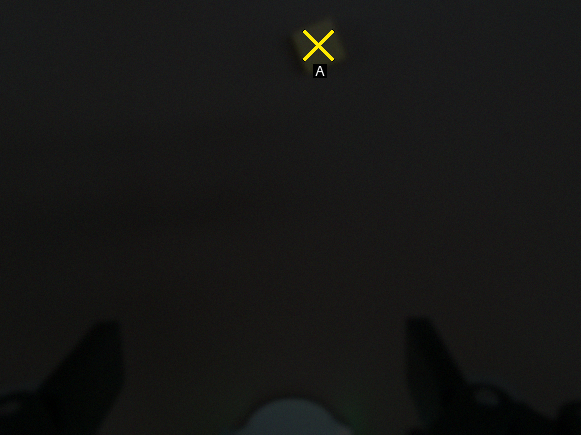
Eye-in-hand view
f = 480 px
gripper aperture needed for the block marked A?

52 millimeters

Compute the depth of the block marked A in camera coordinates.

564 millimeters

